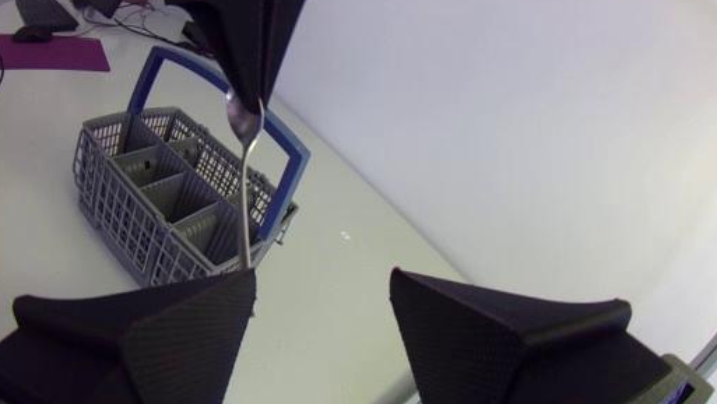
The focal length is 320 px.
- Find the difference in distance from the camera, pixel (386, 188) versus pixel (203, 2).
- 75.5 cm
- Find the difference in distance from the camera, pixel (200, 112) versus pixel (196, 192).
- 33.6 cm
- Find the difference in distance from the camera, pixel (331, 227) versus pixel (80, 213).
- 31.9 cm
- So how far is pixel (386, 188) from pixel (203, 2)?
- 76.8 cm
- quick q: pixel (236, 238) under 10 cm from the cam? Return a boolean.
- false
- I need the actual distance from pixel (200, 112) to pixel (236, 238), not the on-screen one.
- 47.4 cm
